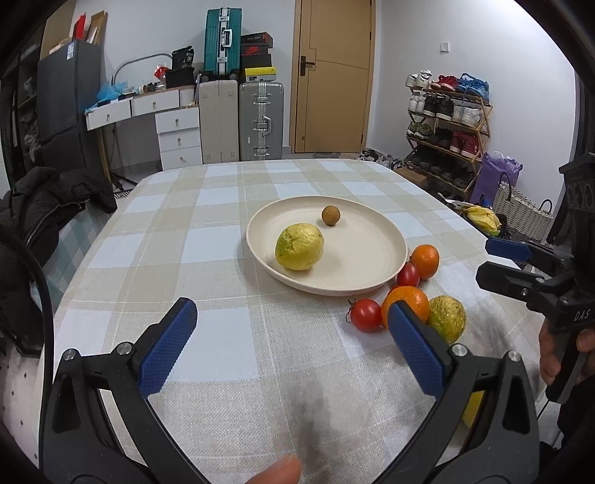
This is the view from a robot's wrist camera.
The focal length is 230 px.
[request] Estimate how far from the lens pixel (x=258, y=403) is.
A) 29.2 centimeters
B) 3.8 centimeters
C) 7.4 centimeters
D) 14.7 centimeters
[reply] D) 14.7 centimeters
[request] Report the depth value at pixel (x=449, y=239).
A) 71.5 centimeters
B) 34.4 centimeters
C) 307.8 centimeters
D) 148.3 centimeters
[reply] B) 34.4 centimeters
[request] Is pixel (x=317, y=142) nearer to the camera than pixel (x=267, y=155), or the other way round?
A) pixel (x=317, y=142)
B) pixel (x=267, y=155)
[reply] B) pixel (x=267, y=155)
